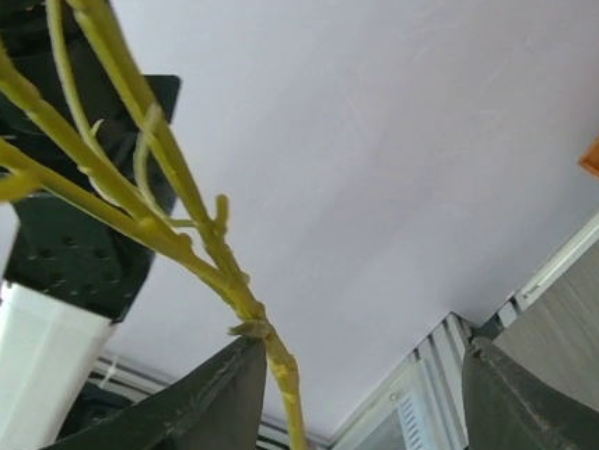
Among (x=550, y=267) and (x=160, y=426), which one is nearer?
(x=160, y=426)

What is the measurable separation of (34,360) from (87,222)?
0.406ft

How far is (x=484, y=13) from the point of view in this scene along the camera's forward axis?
0.583 m

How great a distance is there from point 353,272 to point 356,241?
0.144ft

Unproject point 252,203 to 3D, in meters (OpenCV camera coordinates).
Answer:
(-0.049, -0.022, 0.682)

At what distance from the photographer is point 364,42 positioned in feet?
1.959

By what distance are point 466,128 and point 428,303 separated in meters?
0.237

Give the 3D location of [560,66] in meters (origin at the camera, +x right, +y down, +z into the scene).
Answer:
(0.269, -0.163, 0.608)

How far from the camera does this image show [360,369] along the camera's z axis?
2.669 ft

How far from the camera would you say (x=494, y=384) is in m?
0.104

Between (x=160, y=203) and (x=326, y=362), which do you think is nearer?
(x=160, y=203)

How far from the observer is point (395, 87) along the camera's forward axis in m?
0.620

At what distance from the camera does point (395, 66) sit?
60.9cm

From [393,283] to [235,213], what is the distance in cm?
21.3

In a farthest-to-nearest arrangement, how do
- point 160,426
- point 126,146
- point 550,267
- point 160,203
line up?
point 550,267
point 160,203
point 126,146
point 160,426

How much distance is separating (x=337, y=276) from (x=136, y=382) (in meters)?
0.287

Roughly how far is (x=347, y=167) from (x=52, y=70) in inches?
18.04

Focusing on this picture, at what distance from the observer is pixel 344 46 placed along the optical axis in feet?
1.965

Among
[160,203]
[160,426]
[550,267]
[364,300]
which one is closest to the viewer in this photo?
[160,426]

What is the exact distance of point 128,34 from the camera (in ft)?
1.932

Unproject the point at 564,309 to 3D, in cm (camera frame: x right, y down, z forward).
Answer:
(27.8, 8.7, 60.3)

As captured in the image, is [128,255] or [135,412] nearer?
[135,412]

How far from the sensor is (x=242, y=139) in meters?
0.645
